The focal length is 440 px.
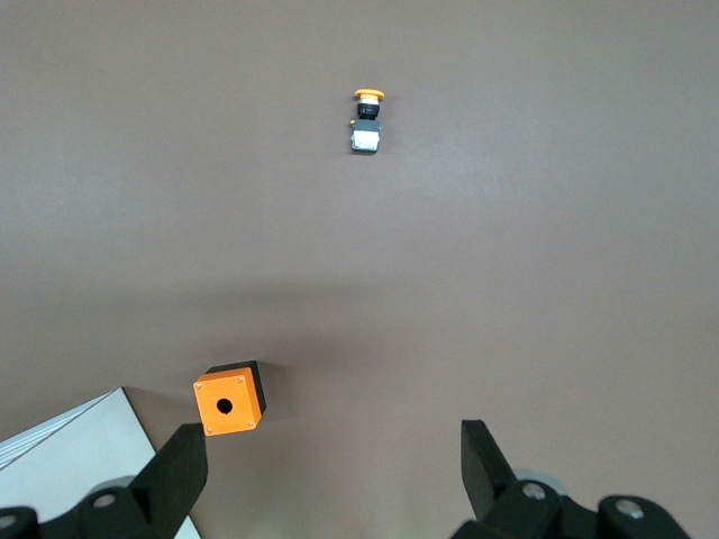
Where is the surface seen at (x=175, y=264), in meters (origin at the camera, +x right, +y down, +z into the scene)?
(-0.269, -0.010, 0.627)

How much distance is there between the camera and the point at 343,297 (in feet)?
2.05

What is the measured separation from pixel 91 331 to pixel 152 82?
1.221 feet

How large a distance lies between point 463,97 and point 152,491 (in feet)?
1.93

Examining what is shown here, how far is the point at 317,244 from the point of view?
2.025ft

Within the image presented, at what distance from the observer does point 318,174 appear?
60.4 centimetres

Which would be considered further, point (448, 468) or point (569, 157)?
point (448, 468)

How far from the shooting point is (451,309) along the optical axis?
0.62 metres

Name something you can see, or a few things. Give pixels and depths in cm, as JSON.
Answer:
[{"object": "orange-capped button", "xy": [366, 122], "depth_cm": 56.5}, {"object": "orange box", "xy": [229, 399], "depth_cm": 58.4}]

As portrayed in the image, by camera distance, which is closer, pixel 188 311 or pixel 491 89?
pixel 491 89

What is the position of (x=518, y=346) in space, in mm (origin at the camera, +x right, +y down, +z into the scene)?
(226, 109, 628)

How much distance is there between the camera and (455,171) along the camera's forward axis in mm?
598

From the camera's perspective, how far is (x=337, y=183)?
60.5cm

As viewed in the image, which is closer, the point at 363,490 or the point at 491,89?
the point at 491,89

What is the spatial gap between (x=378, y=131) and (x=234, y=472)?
1.799ft

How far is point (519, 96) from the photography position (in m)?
0.58

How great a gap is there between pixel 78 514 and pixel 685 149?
0.73 meters

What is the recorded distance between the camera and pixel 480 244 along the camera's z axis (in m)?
0.61
